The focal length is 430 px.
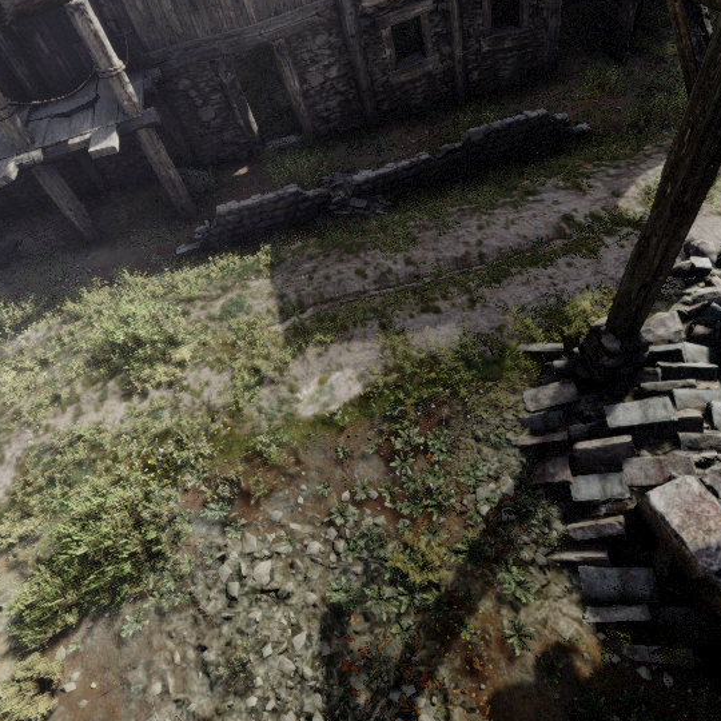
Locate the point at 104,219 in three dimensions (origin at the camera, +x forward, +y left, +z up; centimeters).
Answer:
(1088, 651, 357)

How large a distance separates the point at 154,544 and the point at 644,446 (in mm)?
6602

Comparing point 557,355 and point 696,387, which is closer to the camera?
point 696,387

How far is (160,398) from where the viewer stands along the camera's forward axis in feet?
23.8

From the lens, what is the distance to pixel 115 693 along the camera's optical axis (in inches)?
194

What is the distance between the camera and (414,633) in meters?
4.86

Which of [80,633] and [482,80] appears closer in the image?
[80,633]

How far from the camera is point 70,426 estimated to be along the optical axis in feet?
22.9

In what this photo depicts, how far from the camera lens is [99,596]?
5571mm

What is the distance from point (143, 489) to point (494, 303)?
6419mm

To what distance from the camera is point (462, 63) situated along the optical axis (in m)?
11.1

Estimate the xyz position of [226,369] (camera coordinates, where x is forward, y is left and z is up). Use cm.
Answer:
(744, 235, -16)

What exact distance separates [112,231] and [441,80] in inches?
365

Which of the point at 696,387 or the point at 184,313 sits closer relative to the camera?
the point at 696,387

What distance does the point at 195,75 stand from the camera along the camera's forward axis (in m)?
10.2

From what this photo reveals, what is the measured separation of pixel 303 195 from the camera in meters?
9.23

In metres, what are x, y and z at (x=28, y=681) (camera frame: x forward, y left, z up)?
(5.02, 3.98, -3.86)

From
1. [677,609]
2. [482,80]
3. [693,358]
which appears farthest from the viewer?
[482,80]

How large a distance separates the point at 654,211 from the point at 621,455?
2869mm

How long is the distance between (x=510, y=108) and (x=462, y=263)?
6027mm

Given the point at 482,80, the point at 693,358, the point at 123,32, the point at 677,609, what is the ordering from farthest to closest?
the point at 482,80, the point at 123,32, the point at 693,358, the point at 677,609

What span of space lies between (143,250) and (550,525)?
9781 mm

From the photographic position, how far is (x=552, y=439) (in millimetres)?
5775
